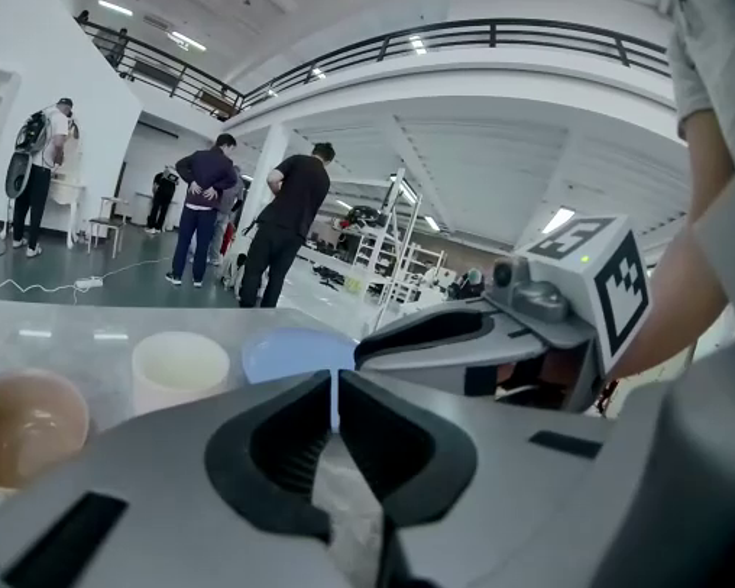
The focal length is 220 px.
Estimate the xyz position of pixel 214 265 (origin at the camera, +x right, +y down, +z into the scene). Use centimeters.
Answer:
(-246.1, -40.7, 299.0)

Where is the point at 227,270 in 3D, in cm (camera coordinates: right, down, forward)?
(-173.3, -26.5, 236.8)

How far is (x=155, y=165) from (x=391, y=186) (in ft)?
17.45

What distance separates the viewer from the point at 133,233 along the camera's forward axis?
252.6cm

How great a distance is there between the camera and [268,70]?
355.7cm

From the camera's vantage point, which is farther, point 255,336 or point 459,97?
point 459,97

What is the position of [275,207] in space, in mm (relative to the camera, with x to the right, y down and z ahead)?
(-694, -652, 1475)

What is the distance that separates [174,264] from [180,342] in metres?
2.52

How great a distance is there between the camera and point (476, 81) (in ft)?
3.90

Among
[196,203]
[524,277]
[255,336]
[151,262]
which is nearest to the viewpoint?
[524,277]

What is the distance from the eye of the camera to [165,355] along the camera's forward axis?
0.14 metres

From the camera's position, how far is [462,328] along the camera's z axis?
158mm

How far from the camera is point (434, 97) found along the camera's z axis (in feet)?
4.56

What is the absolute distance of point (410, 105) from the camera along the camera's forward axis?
1.57 m

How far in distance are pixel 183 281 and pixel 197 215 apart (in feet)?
2.73

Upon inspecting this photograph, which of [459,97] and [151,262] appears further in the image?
[151,262]

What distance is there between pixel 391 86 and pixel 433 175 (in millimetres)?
2109

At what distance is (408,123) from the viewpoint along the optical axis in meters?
2.19

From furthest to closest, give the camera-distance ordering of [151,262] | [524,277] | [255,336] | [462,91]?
[151,262] → [462,91] → [255,336] → [524,277]

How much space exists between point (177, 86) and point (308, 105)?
351.5cm

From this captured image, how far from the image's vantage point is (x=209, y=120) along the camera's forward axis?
2.95 meters

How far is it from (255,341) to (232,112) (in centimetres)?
578.7
